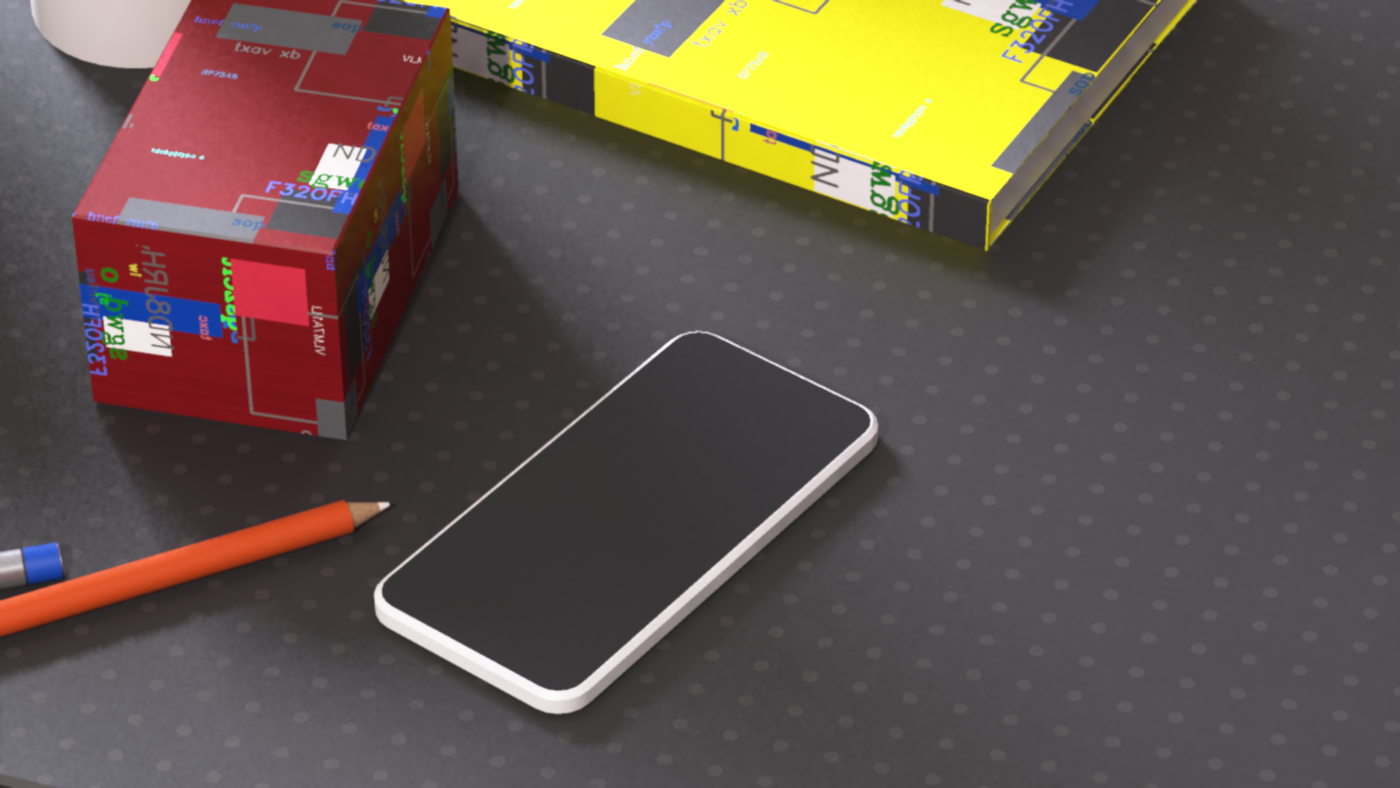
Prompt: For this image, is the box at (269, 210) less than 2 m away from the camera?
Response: yes

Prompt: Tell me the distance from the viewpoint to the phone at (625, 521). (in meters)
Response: 1.27 m

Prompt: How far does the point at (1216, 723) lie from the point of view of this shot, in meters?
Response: 1.22 m

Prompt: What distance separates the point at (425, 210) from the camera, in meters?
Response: 1.36 m

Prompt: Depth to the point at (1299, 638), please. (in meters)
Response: 1.24 m

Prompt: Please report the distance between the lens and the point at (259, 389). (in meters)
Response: 1.30 m

